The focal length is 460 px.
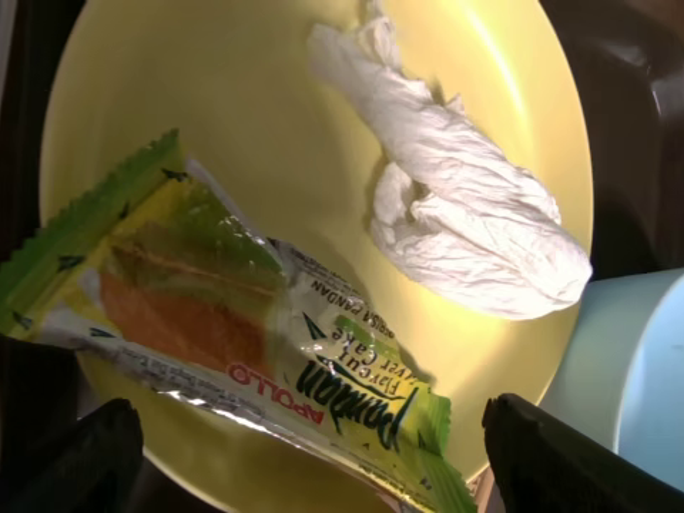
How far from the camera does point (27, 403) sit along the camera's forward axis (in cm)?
10.2

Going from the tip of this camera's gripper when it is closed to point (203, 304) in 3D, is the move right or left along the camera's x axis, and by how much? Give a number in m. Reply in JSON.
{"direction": "left", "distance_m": 0.025}

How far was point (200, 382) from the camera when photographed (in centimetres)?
10.0

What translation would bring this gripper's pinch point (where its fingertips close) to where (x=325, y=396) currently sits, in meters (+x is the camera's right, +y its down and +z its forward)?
(0.003, 0.005, 0.035)

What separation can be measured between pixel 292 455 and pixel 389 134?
0.097 meters

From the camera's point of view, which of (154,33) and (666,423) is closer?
(154,33)

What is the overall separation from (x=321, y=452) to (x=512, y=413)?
4.7 cm

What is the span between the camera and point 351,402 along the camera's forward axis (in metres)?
0.134

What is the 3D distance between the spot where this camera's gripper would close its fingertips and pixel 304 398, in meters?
0.030

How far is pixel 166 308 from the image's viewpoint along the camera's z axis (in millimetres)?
100

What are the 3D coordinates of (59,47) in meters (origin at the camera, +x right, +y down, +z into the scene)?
(-0.065, -0.048, 0.100)

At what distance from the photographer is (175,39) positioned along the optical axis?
105 mm

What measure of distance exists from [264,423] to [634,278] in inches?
6.26

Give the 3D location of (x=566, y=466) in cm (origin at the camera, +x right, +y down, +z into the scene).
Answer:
(3.3, 3.1, 7.0)

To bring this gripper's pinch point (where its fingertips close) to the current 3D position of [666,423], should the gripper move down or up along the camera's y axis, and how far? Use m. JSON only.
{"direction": "down", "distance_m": 0.046}

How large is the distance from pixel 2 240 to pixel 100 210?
2.8cm

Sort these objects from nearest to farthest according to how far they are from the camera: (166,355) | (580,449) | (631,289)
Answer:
(580,449), (166,355), (631,289)

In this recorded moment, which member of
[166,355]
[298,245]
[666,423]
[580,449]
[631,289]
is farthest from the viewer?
[666,423]

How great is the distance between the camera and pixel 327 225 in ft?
0.461

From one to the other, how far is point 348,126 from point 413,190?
28 mm

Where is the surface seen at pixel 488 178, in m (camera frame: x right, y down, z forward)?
(0.043, -0.023, 0.142)

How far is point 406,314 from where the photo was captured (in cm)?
16.0

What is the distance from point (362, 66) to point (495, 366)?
0.387 ft

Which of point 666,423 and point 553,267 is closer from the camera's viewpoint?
point 553,267

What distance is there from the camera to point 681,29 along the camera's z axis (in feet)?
0.867

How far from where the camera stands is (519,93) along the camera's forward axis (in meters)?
0.174

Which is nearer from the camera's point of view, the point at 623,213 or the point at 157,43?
the point at 157,43
